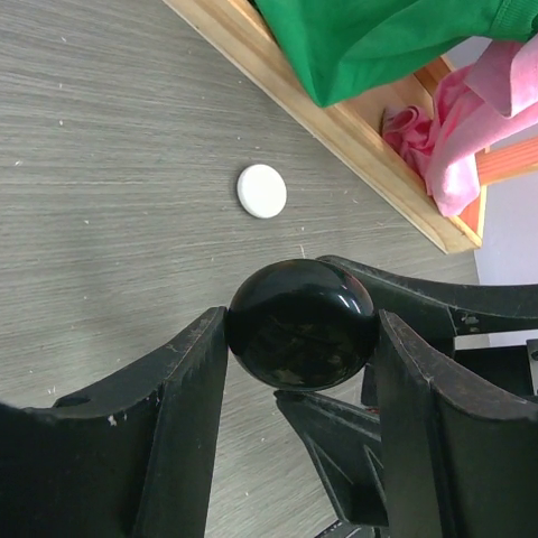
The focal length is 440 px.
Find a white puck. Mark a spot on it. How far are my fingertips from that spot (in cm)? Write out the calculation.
Where the fingertips would meet: at (297, 320), depth ≈ 14.9 cm
White puck: at (260, 187), depth ≈ 39.7 cm
Forward = object depth - fingertip depth = 39.7 - 14.9 = 24.8 cm
Right of the fingertips ≈ -3.7 cm
Down from the fingertips ≈ -9.2 cm
Distance = √(forward² + right² + down²) = √(24.8² + (-3.7)² + (-9.2)²) = 26.7 cm
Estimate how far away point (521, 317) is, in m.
0.207
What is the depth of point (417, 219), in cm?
57.5
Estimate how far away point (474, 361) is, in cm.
23.4
